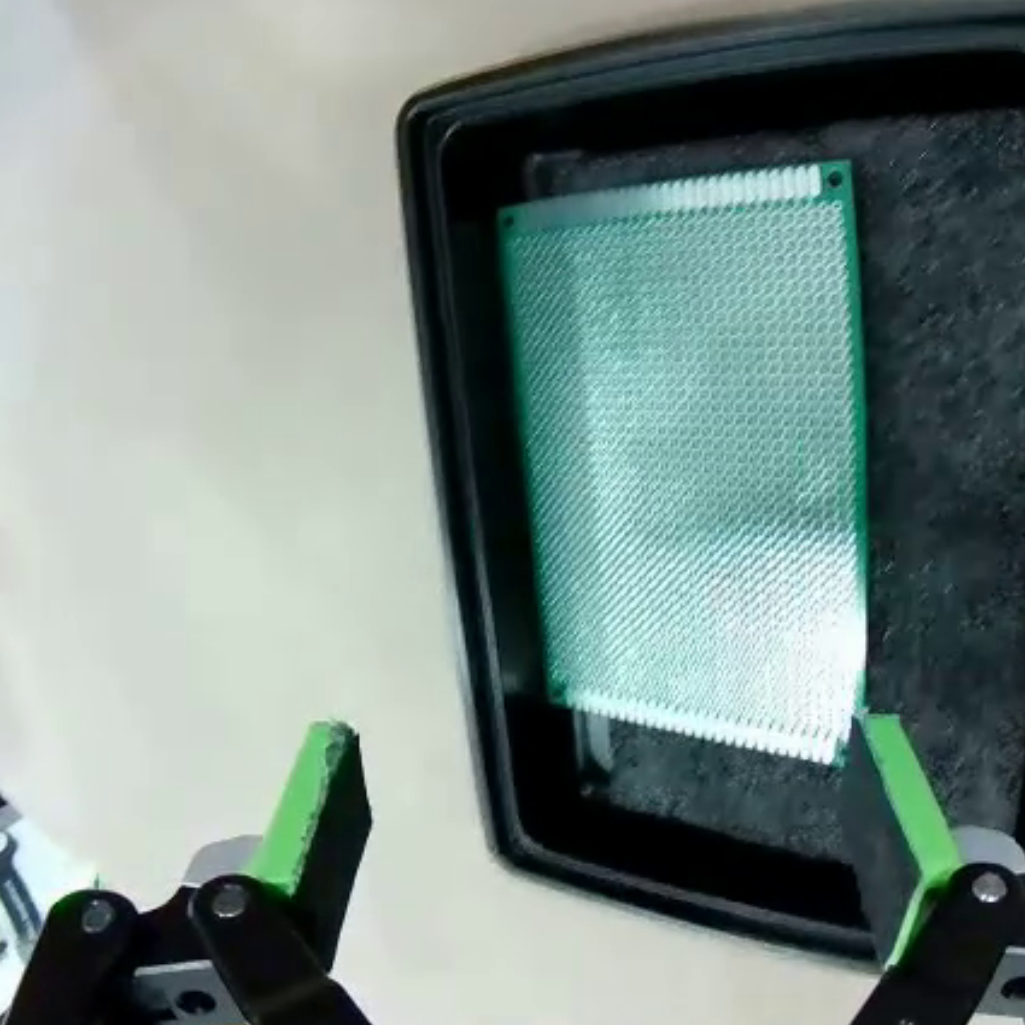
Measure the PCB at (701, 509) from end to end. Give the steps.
Actual size ≈ 12.1 cm
Opposite edges: (672, 182), (723, 744)
Size in pixels = √((723 − 672)² + (744 − 182)²) = 564 px
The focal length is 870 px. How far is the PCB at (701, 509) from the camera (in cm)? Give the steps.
Depth = focal length × actual size ÷ size in pixels = 870 × 12.1 ÷ 564 = 18.7 cm
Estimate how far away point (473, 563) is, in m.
0.191
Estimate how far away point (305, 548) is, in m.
0.261
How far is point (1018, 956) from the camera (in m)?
0.080
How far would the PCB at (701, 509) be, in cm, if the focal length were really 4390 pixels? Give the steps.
Depth = focal length × actual size ÷ size in pixels = 4390 × 12.1 ÷ 564 = 94.2 cm
